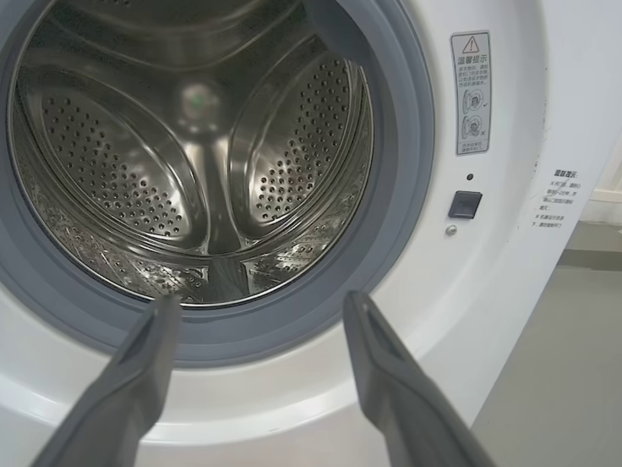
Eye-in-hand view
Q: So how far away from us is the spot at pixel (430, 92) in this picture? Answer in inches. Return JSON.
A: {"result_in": 11}
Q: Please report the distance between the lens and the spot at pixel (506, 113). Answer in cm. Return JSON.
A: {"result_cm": 29}
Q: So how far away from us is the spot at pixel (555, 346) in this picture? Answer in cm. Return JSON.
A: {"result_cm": 115}
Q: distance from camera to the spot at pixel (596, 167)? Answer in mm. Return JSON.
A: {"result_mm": 315}
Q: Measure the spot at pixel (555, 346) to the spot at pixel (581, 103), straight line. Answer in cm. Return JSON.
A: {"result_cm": 105}
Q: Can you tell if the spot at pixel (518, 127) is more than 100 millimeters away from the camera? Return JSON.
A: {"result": true}
